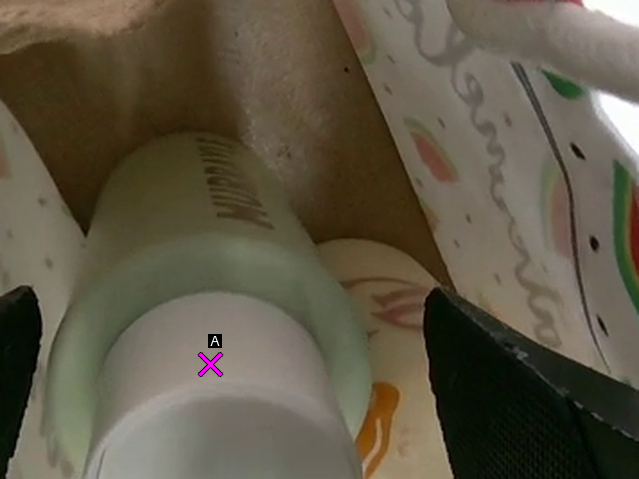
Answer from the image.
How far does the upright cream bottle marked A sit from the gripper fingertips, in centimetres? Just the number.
4
